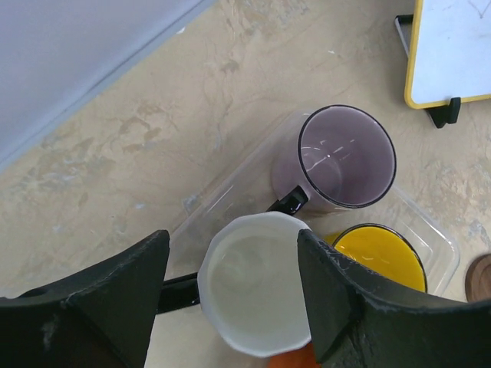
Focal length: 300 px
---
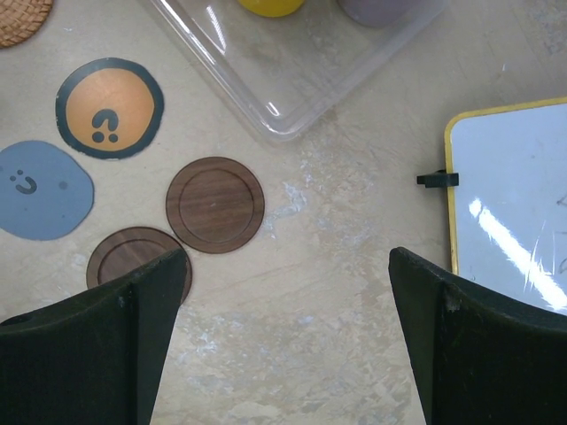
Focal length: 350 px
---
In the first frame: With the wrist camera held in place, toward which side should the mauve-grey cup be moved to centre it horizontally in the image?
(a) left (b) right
a

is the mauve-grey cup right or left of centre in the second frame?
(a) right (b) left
a

